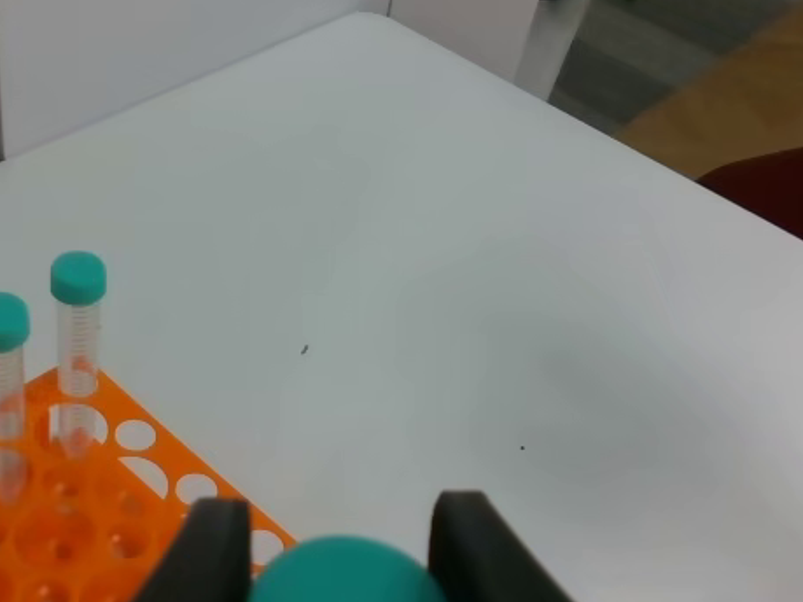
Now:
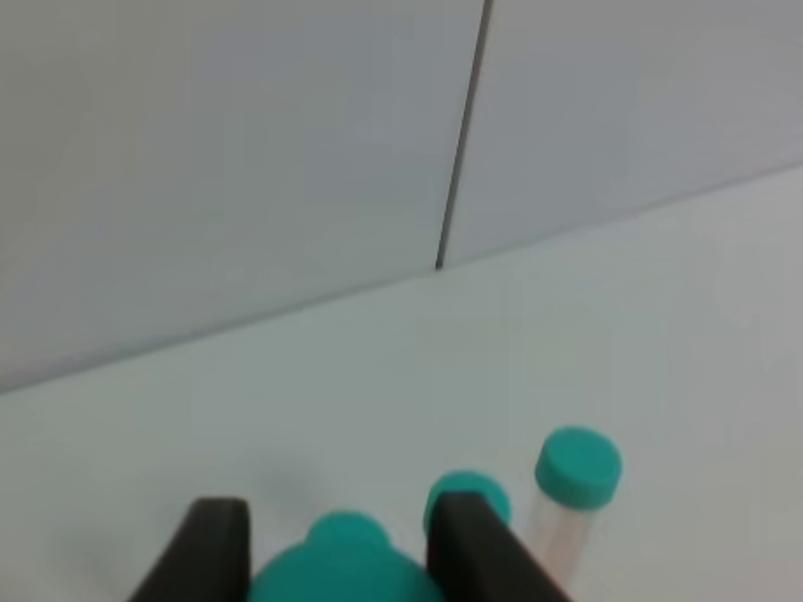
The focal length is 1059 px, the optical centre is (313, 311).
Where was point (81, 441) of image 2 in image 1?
out of view
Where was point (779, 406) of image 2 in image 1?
[271, 226]
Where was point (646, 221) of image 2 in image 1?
[171, 98]
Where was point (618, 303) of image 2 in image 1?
[152, 168]
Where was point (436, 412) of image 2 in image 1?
[12, 273]
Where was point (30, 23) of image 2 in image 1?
out of view
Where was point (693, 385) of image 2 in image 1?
[209, 221]
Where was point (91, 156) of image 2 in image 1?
out of view
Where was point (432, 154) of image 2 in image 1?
out of view
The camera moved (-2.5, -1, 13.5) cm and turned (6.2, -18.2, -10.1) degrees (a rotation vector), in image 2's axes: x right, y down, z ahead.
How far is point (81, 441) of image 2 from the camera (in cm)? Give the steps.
Same point in image 1: out of view, so can't triangulate
Depth ~ 36.9 cm
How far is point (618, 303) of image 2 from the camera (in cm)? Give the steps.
Same point in image 1: (152, 168)
Lens distortion: small
Corrected for the turn = (152, 168) rotated by (-6.2, 18.2, 10.1) degrees = (507, 287)
Shift in x = 507 - 618 = -111 px
Pixels from centre = 507 - 313 = 194 px
Depth = (focal length * move right - pixels from centre * move ahead) / shift = (1059 * (-2.5) - 194 * 13.5) / (-111) = (-2647.5 - 2619) / (-111) = -5266.5 / (-111) = 47.4 cm
